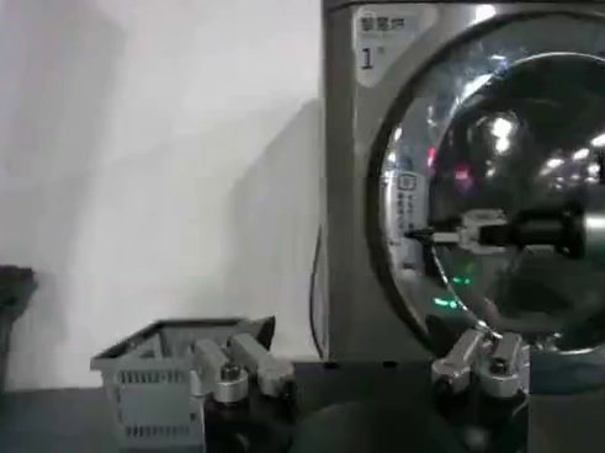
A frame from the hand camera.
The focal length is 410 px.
Is pixel 74,49 or is pixel 328,163 the farther one from the camera?
Answer:
Pixel 74,49
Is pixel 72,329 or is the door at 532,148 the farther one from the camera?
Answer:
Pixel 72,329
Is pixel 27,243 or is pixel 397,241 the farther one from the camera?
Answer:
Pixel 27,243
Is pixel 420,136 or is pixel 265,160 the farther one from the camera?
Answer:
Pixel 265,160
Using depth, how far is pixel 328,163 from the door at 532,148 (centimeters)?
Answer:
32.4 centimetres
